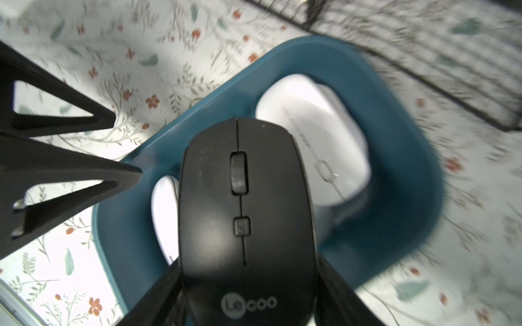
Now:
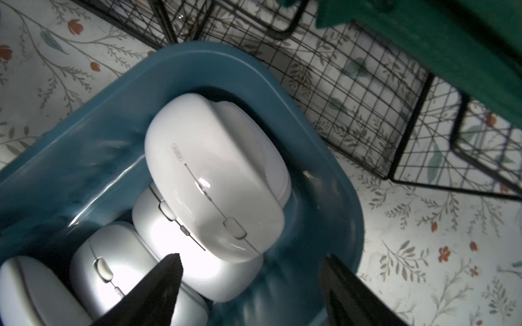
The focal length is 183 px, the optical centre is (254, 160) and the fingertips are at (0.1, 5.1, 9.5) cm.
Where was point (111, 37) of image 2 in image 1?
[258, 18]
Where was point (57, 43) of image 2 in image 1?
[226, 25]
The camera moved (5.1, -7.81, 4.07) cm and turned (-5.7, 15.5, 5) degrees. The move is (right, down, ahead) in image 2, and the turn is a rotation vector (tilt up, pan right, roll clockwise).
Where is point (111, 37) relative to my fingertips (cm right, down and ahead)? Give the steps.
In image 1: (258, 18)
Lens distortion: small
Without the rotation = (258, 18) rotated by (5.7, -15.5, -5) degrees = (190, -18)
Shift in x = 190 − 111 = 79 px
Pixels from centre = 190 − 254 = -64 px
Depth = (focal length × move right − pixels from centre × move ahead) / shift = (183 × 5.1 − (-64) × 4.07) / 79 = (933.3 − (-260.48)) / 79 = 1193.78 / 79 = 15.1 cm
Right of the camera ≈ -11.9 cm
Down from the camera ≈ -9.5 cm
Offset = (right, down, depth) − fingertips = (-11.9, -9.5, 15.1) − (0.1, 5.1, 9.5) = (-12.0, -14.6, 5.6) cm
Between the fingers? no
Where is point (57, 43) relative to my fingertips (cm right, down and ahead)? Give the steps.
In image 1: (226, 25)
Lens distortion: small
Without the rotation = (226, 25) rotated by (5.7, -15.5, -5) degrees = (151, -15)
Shift in x = 151 − 57 = 94 px
Pixels from centre = 151 − 254 = -103 px
Depth = (focal length × move right − pixels from centre × move ahead) / shift = (183 × 5.1 − (-103) × 4.07) / 94 = (933.3 − (-419.21)) / 94 = 1352.51 / 94 = 14.4 cm
Right of the camera ≈ -15.6 cm
Down from the camera ≈ -8.7 cm
Offset = (right, down, depth) − fingertips = (-15.6, -8.7, 14.4) − (0.1, 5.1, 9.5) = (-15.7, -13.8, 4.9) cm
Between the fingers? no
